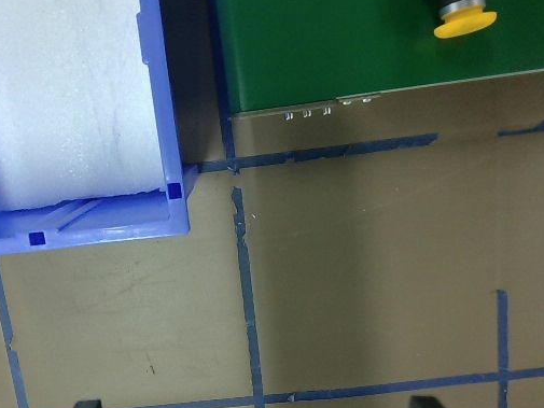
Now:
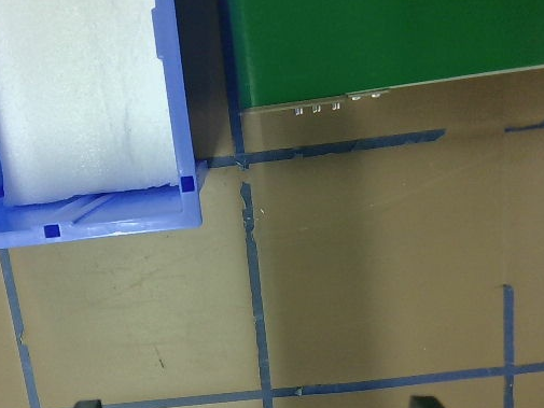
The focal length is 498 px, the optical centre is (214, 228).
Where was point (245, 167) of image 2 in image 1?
[236, 172]
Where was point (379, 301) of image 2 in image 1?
[372, 307]
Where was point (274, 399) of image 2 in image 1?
[266, 406]
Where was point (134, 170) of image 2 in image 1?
[122, 175]
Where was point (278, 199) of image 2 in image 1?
[269, 204]
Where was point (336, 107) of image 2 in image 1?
[327, 111]
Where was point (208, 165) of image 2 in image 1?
[199, 169]
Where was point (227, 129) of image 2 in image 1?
[218, 134]
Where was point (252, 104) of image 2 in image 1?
[242, 109]
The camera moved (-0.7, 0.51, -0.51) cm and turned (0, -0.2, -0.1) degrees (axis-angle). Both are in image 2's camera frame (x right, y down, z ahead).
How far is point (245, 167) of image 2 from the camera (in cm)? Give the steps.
In image 1: (236, 172)
Lens distortion: small
Without the rotation = (236, 172) rotated by (0, 0.2, 0.1) degrees = (238, 172)
Parallax in x = 238 - 245 = -7 px, too small to triangulate
Estimated depth: about 45.8 cm
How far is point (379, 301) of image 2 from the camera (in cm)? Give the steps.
In image 1: (372, 307)
Lens distortion: small
Without the rotation = (372, 307) rotated by (0, 0.2, 0.1) degrees = (374, 307)
Parallax in y = 307 - 301 = 6 px, too small to triangulate
Estimated depth: about 48.2 cm
